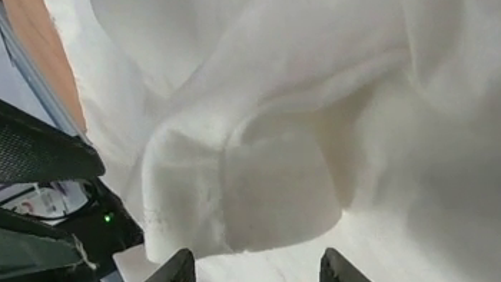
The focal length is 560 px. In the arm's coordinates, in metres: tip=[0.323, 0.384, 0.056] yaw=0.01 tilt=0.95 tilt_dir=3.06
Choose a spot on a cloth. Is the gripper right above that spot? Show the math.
Cloth: pixel (433, 62)
Going straight down, the gripper lands at: (325, 222)
Error right in the picture ≈ 0.016 m
Error up in the picture ≈ 0.058 m
Picture right, in the arm's axes = (cos(yaw), sin(yaw)) = (cos(0.01), sin(0.01)) = (1.000, 0.010)
Picture up, in the arm's axes = (-sin(yaw), cos(yaw)) = (-0.010, 1.000)
Move = error right × picture right + error up × picture up = 0.016 × (1.000, 0.010) + 0.058 × (-0.010, 1.000) = (0.015, 0.058) m
New position = tip + move = (0.323, 0.384) + (0.015, 0.058) = (0.338, 0.442) m
Length of the move = √(0.015² + 0.058²) = 0.060 m
Lined up (within 0.02 m)? 0.060 ≥ 0.02, so no
